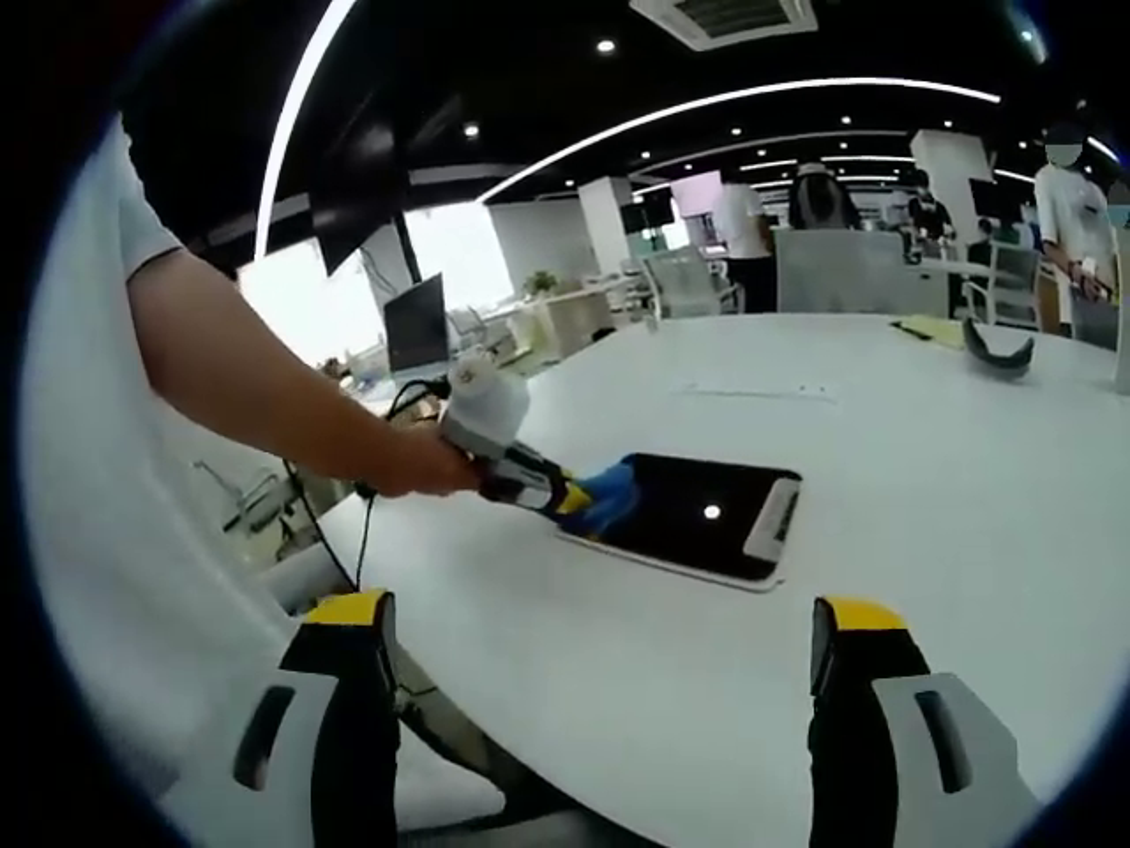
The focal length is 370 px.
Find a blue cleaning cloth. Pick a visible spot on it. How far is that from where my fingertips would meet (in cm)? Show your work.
Where the fingertips would meet: pixel (620, 582), depth ≈ 12.8 cm
Blue cleaning cloth: pixel (613, 490), depth ≈ 40.3 cm
Forward = object depth − fingertip depth = 40.3 − 12.8 = 27.5 cm
Right of the fingertips ≈ 1.5 cm
Down from the fingertips ≈ 1.0 cm
Total distance = √(forward² + right² + down²) = √(27.5² + 1.5² + 1.0²) = 27.6 cm
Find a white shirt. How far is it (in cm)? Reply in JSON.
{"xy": [738, 207], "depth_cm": 183.7}
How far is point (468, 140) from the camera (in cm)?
306.0
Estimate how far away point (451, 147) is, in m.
3.067
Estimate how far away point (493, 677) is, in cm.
24.0
